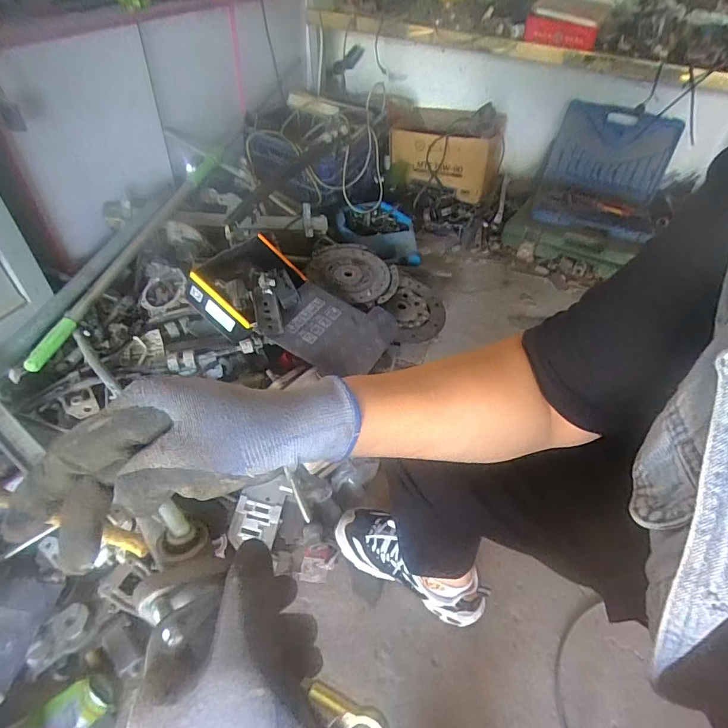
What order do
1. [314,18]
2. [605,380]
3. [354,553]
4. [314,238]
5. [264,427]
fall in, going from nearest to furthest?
[264,427], [605,380], [354,553], [314,238], [314,18]

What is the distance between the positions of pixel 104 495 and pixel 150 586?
0.208 feet

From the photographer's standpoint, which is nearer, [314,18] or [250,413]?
[250,413]

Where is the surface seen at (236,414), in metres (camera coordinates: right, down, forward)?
(-0.064, 0.025, 0.222)

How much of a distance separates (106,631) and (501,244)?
1.42m

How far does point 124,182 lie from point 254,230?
12.99 inches

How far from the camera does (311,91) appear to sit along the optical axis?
1.60 meters

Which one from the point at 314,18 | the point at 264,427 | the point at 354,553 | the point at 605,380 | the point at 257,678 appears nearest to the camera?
the point at 257,678

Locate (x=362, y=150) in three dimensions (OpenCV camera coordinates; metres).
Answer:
(-0.005, -0.689, 1.438)

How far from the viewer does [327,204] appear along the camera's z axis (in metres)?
1.39

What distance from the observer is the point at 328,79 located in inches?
72.26

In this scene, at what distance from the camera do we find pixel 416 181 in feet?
5.28

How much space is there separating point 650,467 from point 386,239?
1152 millimetres

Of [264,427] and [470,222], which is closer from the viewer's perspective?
[264,427]

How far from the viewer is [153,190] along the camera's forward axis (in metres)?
1.17

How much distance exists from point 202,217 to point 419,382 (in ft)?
3.40

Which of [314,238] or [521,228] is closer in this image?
[314,238]

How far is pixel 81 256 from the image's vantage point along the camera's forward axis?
106.7cm

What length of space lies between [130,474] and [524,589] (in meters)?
0.76

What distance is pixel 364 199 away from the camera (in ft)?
4.94

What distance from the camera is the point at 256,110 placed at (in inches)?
52.23

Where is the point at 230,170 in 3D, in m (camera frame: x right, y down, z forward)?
(-0.383, -0.553, 1.280)

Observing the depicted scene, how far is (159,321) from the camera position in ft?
3.19
